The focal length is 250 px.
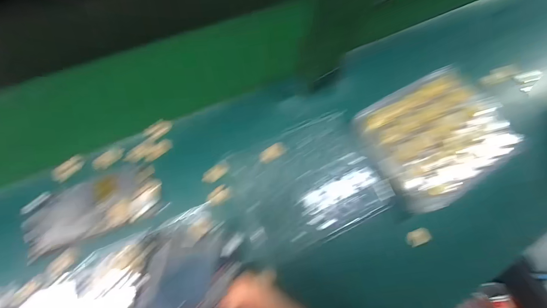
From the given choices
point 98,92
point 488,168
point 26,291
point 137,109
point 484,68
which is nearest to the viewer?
point 26,291

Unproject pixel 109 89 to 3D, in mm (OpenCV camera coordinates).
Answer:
(-286, -113, 436)

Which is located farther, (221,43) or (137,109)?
(221,43)

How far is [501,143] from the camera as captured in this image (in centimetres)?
31.5

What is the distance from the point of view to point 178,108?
531 millimetres

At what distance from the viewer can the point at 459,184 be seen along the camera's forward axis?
304 mm

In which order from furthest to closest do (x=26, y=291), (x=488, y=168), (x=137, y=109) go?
(x=137, y=109), (x=488, y=168), (x=26, y=291)

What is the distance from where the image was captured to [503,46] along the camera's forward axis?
4.023 ft

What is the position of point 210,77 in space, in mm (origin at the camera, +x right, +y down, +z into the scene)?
(-142, -173, 565)

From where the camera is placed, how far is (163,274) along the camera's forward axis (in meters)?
0.162

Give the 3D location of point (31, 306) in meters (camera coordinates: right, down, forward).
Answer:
(-0.244, 0.154, 0.252)

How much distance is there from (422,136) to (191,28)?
1.589ft

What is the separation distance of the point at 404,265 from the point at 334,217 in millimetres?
101

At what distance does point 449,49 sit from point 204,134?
1437 millimetres

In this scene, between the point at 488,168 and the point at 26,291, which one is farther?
the point at 488,168

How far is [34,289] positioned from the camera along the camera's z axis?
0.255 metres

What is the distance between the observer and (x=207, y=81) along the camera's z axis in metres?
0.563

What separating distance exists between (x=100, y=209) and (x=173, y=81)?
32.1cm

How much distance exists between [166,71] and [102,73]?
0.375 ft

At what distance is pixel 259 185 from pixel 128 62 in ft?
1.137

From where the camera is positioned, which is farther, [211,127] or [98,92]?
[98,92]

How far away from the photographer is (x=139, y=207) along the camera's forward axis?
0.954 ft

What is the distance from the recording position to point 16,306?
247 millimetres
